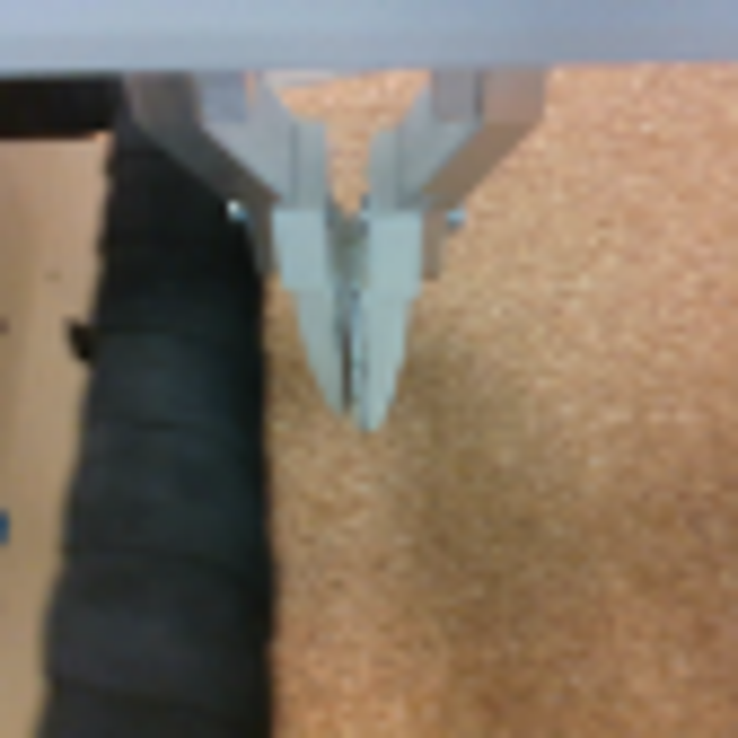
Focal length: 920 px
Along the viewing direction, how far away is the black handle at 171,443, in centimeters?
13.0 centimeters
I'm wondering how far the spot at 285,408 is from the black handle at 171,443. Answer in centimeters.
19.7 centimeters
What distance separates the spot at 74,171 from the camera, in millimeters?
390 millimeters
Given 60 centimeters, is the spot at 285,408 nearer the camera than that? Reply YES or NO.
YES
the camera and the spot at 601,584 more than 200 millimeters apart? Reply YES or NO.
YES
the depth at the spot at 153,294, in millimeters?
145 millimeters
